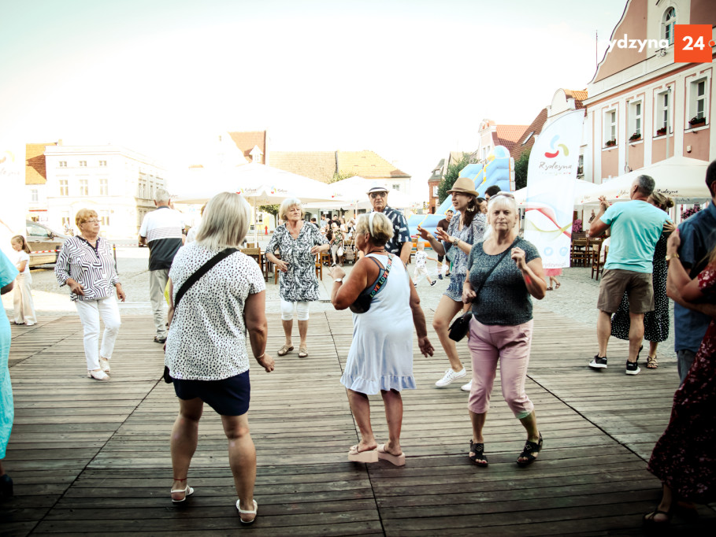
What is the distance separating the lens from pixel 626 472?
3131 millimetres

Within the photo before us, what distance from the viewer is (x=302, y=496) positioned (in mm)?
2871

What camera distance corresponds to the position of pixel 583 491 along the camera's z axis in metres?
2.92

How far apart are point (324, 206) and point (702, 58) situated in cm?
1322

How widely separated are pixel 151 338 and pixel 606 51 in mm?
23106

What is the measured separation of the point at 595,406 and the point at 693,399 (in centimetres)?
222

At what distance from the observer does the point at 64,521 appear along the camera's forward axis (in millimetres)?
2613

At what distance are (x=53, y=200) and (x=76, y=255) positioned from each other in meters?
61.0

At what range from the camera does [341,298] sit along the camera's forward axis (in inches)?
116

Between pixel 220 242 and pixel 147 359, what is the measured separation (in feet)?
12.8

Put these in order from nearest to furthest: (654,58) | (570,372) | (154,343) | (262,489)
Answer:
(262,489) → (570,372) → (154,343) → (654,58)

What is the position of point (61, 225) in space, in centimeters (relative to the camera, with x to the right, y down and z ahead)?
(-3378, -488, 5704)

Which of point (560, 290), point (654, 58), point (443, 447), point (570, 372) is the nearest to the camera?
point (443, 447)

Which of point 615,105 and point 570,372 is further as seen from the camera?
point 615,105

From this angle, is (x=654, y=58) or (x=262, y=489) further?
(x=654, y=58)

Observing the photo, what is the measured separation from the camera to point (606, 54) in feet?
73.1

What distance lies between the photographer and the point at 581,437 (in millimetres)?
3656

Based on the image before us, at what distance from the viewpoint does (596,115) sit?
22.9 m

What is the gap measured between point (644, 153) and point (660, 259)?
655 inches

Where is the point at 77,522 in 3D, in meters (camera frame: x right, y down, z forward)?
(-1.46, 1.32, 2.60)

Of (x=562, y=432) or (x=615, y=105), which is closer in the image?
(x=562, y=432)

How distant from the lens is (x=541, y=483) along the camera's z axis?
9.92 ft

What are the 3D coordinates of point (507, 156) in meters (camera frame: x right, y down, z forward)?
(3.84, -2.88, 13.02)
